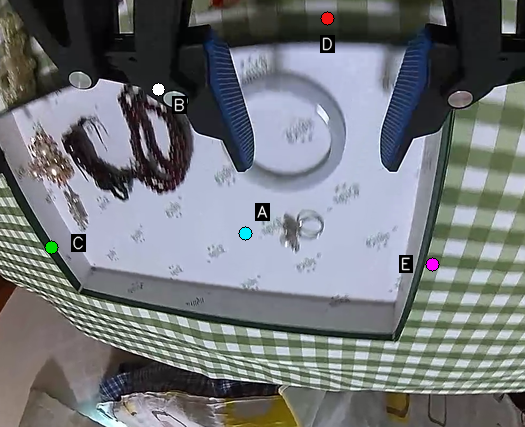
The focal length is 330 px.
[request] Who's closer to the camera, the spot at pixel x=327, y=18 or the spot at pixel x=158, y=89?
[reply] The spot at pixel x=158, y=89 is nearer.
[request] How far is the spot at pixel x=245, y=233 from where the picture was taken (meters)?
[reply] Estimated at 0.241 meters.
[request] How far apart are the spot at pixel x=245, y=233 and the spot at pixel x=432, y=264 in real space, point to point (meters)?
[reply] They're about 0.137 meters apart.
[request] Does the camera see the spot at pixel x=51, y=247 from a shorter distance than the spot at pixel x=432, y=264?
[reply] No.
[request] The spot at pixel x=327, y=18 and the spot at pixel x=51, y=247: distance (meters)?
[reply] About 0.311 meters, straight-line.
